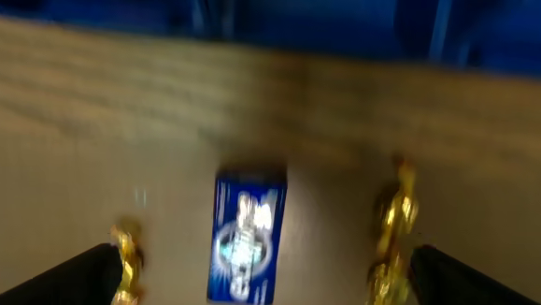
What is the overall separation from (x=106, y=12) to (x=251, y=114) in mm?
88

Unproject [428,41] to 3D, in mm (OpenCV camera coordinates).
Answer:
(70, -49, 135)

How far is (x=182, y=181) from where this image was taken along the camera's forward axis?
185mm

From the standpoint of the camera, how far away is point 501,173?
7.43 inches

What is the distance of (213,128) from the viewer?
0.594ft

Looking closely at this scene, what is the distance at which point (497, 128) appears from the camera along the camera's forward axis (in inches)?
7.26

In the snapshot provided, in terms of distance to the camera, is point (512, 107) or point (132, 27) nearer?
point (132, 27)

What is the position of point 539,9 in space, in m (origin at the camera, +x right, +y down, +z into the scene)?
(0.148, -0.078, 0.167)

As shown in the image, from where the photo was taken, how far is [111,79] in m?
0.18

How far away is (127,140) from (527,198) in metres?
0.25

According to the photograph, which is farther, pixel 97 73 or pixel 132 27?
pixel 97 73

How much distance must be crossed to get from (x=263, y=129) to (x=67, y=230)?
0.14 meters

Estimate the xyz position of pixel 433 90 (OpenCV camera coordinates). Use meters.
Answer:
(0.096, -0.037, 0.180)

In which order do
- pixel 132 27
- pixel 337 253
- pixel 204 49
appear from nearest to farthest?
pixel 132 27 < pixel 204 49 < pixel 337 253

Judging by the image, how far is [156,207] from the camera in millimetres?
188

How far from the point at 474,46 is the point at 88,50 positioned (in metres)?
0.21

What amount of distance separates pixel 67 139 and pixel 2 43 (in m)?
0.06

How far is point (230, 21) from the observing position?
5.09 inches

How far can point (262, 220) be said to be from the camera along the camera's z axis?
0.545 feet

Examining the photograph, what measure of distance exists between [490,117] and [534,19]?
56 mm

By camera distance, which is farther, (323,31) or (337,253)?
(337,253)

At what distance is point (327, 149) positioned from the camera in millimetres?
184

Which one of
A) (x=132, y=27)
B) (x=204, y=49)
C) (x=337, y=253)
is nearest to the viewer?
(x=132, y=27)
